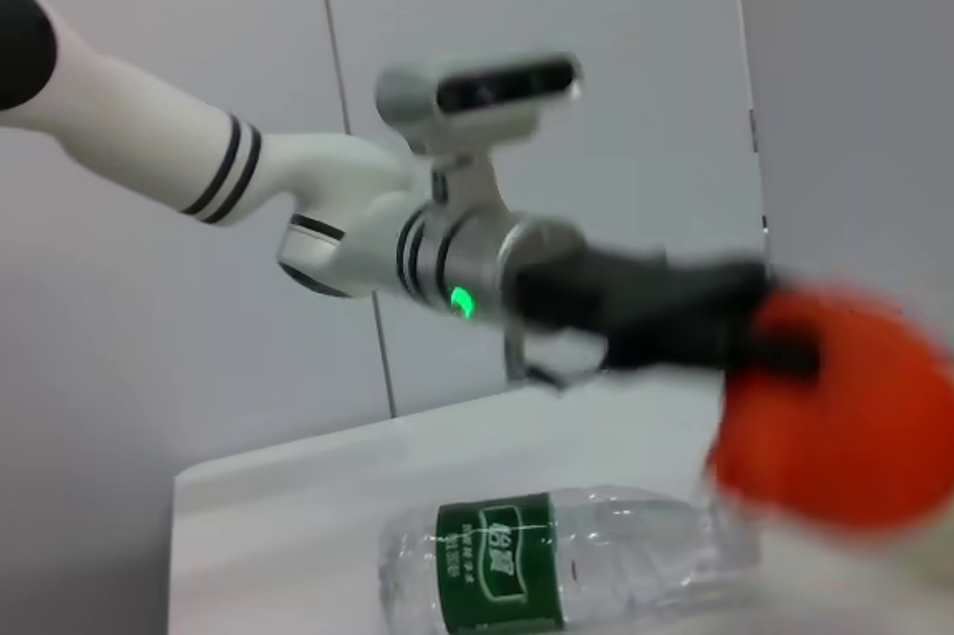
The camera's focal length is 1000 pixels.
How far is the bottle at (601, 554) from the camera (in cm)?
47.6
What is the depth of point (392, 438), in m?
0.837
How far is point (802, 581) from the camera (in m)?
0.495
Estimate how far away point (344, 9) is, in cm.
87.1
